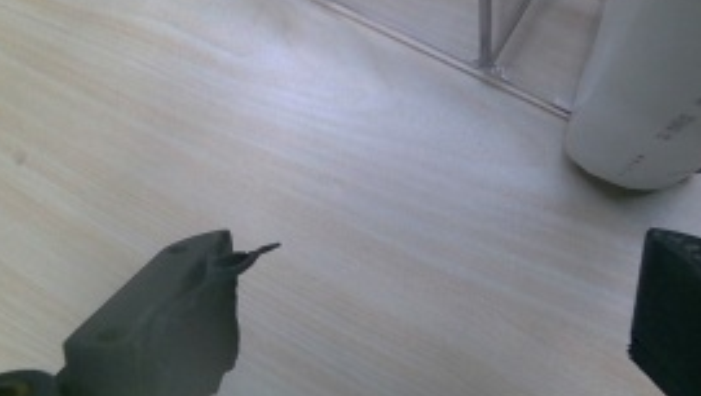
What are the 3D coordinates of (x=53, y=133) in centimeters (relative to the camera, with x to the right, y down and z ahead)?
(-12.9, -2.8, 25.5)

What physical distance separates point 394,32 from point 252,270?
106 millimetres

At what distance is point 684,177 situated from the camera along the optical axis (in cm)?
16.4

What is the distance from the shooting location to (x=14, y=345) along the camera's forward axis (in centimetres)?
24.1

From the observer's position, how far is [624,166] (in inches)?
6.47

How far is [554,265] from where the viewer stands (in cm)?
18.7

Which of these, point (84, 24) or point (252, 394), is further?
point (84, 24)

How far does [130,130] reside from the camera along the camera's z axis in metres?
0.24

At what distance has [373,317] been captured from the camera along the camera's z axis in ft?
0.66

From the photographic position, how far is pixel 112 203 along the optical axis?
24.0cm

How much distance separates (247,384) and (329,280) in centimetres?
5.0

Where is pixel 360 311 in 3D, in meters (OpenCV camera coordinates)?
(0.004, 0.042, 0.203)

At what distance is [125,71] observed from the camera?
0.25 metres

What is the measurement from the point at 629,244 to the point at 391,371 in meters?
0.09

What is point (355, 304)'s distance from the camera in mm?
204

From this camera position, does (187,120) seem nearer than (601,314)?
No

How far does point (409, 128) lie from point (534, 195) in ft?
0.17

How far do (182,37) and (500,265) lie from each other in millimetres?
162

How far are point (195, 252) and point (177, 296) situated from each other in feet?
0.04

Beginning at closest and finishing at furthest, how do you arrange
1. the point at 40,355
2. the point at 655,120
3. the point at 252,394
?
the point at 655,120 → the point at 252,394 → the point at 40,355

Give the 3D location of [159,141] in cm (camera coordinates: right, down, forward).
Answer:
(-7.9, -2.3, 23.9)

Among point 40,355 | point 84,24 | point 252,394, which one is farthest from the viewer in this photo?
point 84,24

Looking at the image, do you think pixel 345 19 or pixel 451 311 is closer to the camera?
pixel 451 311
